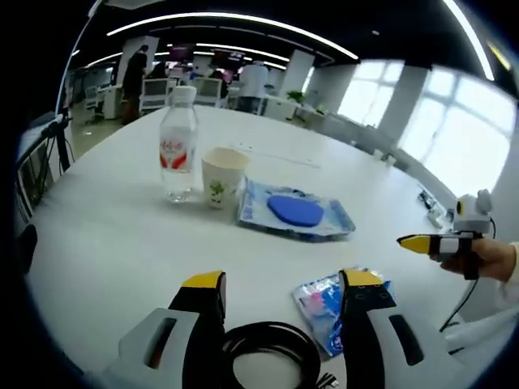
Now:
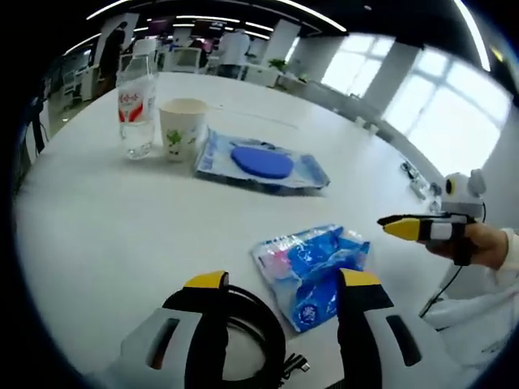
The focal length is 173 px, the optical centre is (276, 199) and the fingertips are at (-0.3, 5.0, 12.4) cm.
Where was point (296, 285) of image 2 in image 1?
[333, 321]
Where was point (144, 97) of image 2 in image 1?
[188, 148]
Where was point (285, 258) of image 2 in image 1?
[320, 297]
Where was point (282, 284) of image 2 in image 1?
[319, 319]
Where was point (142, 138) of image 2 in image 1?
[183, 184]
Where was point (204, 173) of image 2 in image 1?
[246, 222]
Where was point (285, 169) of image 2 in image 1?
[317, 217]
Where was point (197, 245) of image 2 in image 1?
[244, 288]
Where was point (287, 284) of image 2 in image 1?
[324, 319]
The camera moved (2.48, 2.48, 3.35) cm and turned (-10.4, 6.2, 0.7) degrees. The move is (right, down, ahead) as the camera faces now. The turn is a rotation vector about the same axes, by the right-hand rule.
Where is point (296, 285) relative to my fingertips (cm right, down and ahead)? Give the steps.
In image 1: (333, 321)
Lens distortion: too large to triangulate
Estimated depth ≈ 13.3 cm
Right of the camera ≈ 1.8 cm
Down from the camera ≈ 7.3 cm
Offset = (right, down, depth) - fingertips = (1.8, 7.3, 13.3) - (-0.3, 5.0, 12.4) = (2.1, 2.3, 0.9) cm
Is that point where the fingertips would close? no
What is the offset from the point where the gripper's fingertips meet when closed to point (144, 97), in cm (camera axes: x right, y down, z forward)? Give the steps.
In image 1: (188, 148)
Lens distortion: too large to triangulate
Estimated depth ≈ 13.9 cm
Right of the camera ≈ -16.5 cm
Down from the camera ≈ -12.9 cm
Offset = (right, down, depth) - fingertips = (-16.5, -12.9, 13.9) - (-0.3, 5.0, 12.4) = (-16.2, -17.9, 1.5) cm
Is that point where the fingertips would close? no
